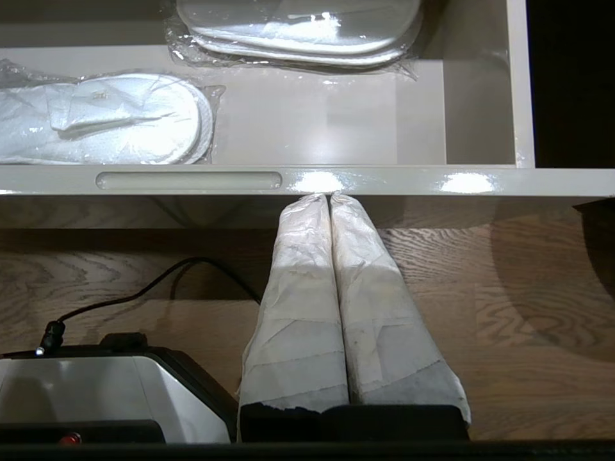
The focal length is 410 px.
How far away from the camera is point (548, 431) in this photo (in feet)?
2.76

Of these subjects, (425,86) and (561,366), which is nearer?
(425,86)

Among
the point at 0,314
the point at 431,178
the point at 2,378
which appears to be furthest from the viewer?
the point at 0,314

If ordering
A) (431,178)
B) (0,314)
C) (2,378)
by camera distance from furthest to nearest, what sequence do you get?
(0,314)
(2,378)
(431,178)

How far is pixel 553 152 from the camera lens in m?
0.90

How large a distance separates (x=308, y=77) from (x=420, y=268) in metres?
0.51

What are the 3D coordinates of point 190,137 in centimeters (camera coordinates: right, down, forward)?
(-12.4, -9.8, 43.5)

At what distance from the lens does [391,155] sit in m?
0.47

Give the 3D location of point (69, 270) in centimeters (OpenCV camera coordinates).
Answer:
(-49.3, 8.3, 83.9)

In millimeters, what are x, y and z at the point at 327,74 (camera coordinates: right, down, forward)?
(22, -180, 482)

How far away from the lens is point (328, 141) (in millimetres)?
472

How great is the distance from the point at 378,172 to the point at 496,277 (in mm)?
696

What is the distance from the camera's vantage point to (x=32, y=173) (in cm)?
26.4

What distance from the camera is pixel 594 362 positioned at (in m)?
0.85

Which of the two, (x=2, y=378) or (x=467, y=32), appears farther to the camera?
(x=2, y=378)

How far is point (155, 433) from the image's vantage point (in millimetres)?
583

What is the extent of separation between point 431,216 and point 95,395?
1.732 feet

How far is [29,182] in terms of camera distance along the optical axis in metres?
0.26

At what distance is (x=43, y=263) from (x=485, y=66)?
0.87 metres

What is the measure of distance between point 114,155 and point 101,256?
1.609 feet

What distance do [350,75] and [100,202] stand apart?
0.32 metres

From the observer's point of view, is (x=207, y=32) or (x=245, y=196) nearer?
(x=245, y=196)

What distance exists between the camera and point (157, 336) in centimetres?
82.8
